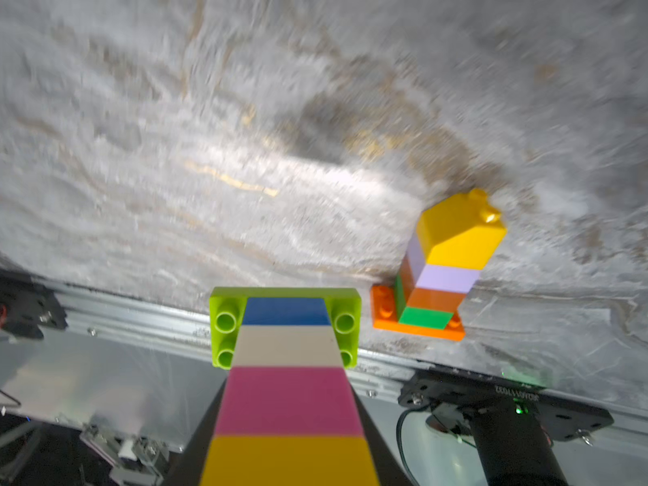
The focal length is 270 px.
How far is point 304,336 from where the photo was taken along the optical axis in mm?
90

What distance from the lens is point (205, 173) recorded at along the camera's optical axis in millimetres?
173

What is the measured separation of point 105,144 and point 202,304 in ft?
0.52

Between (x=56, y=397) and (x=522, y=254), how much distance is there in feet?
2.47

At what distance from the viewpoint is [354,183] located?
0.17 m

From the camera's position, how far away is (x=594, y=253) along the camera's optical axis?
20.2cm

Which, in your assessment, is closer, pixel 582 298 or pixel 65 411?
pixel 582 298

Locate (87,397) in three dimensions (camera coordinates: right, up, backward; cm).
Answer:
(-43.4, -26.5, -44.9)

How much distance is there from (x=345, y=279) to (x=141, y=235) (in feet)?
0.57

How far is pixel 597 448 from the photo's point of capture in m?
0.38

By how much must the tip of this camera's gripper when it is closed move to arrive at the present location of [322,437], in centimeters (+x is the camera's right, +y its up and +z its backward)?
(1.2, 0.8, 3.3)

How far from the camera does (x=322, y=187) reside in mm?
177

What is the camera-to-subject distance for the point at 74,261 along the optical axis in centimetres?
23.4

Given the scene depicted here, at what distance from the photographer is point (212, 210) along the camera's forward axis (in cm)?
19.2

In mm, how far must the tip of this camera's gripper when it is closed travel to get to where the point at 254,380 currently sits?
27

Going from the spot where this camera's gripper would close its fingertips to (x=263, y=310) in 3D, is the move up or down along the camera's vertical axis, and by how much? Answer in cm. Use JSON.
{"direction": "up", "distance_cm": 2.5}

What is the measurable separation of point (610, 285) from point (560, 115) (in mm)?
138

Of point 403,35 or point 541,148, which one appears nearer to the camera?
point 403,35

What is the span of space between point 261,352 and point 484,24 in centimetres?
15.5

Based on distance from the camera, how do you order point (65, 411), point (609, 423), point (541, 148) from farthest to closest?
point (65, 411)
point (609, 423)
point (541, 148)

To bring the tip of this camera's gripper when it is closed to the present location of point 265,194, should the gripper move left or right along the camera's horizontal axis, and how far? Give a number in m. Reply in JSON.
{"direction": "left", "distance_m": 0.029}

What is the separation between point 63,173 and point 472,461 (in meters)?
0.44

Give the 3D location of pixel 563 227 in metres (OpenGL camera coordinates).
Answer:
(0.146, 0.010, -0.191)

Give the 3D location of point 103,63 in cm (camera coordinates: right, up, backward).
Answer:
(-12.2, 9.2, -13.3)

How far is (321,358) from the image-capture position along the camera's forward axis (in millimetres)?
83

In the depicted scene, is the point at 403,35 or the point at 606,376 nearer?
the point at 403,35

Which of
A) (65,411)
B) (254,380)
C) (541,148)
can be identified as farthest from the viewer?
(65,411)
